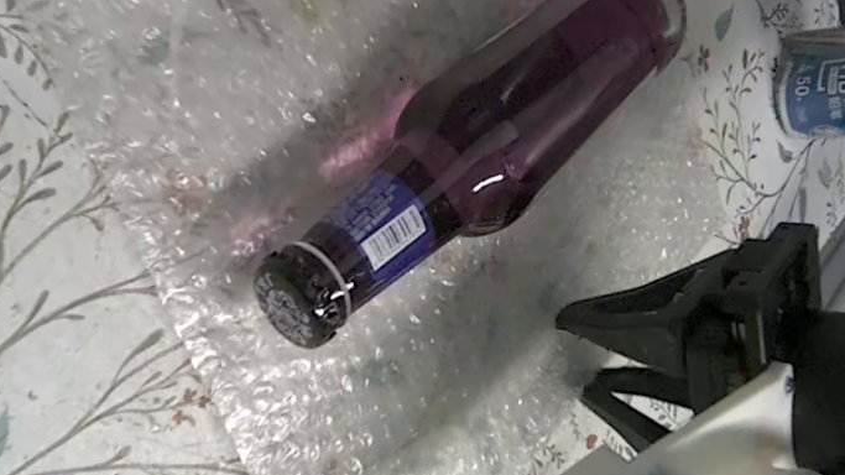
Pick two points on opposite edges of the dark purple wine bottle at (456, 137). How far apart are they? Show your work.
Actual size ≈ 5.0 cm
Edge pixels: (413, 96), (528, 206)
Apparent size = √((528 - 413)² + (206 - 96)²) = 159 px
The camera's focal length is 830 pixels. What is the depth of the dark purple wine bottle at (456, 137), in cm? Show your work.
Depth = focal length × actual size / apparent size = 830 × 5.0 / 159 = 26.1 cm
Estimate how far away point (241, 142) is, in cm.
25.1
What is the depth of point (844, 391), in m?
0.270
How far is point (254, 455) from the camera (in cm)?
25.4
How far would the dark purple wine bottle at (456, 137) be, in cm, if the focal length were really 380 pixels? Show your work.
Depth = focal length × actual size / apparent size = 380 × 5.0 / 159 = 11.9 cm
